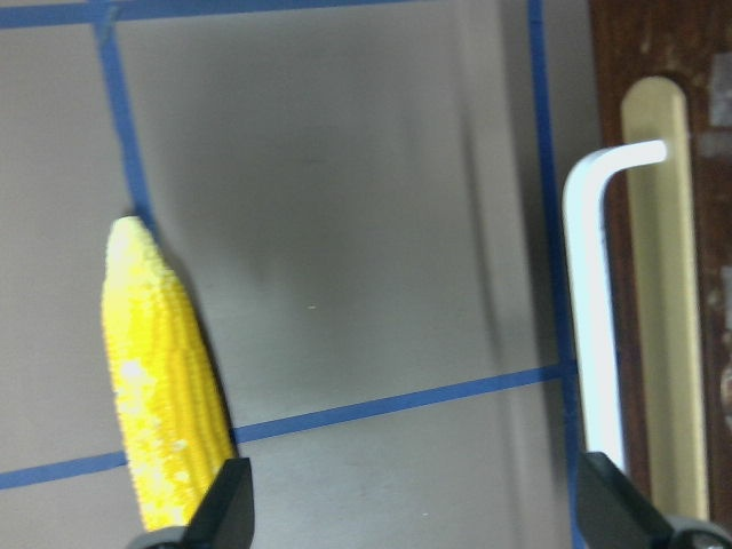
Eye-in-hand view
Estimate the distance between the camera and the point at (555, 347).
around 0.351 m
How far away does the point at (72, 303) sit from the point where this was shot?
around 0.278 m
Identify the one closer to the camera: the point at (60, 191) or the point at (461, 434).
the point at (60, 191)
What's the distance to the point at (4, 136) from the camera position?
around 0.260 m
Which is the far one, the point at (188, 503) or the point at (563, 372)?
the point at (563, 372)
